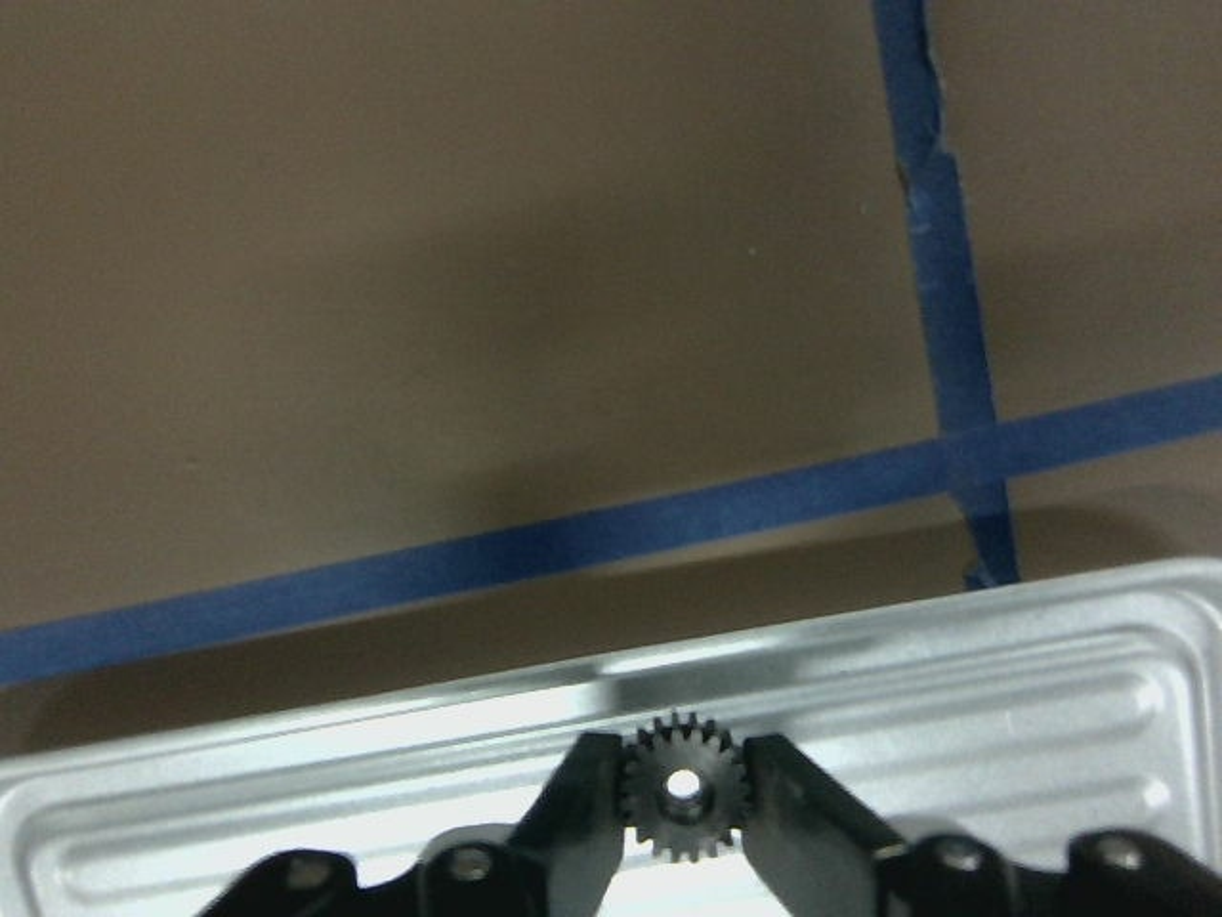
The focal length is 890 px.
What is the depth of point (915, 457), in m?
0.156
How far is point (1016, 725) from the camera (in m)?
0.162
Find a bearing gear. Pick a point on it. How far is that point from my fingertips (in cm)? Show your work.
Where the fingertips would meet: at (680, 778), depth ~ 16.0 cm
Bearing gear: at (684, 774), depth ~ 14.5 cm
Forward = object depth - fingertip depth = 14.5 - 16.0 = -1.5 cm
Right of the fingertips ~ 0.0 cm
Down from the fingertips ~ -0.6 cm
Straight-line distance = sqrt(forward**2 + right**2 + down**2) = sqrt((-1.5)**2 + 0.0**2 + (-0.6)**2) = 1.6 cm
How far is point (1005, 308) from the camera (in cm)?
15.3
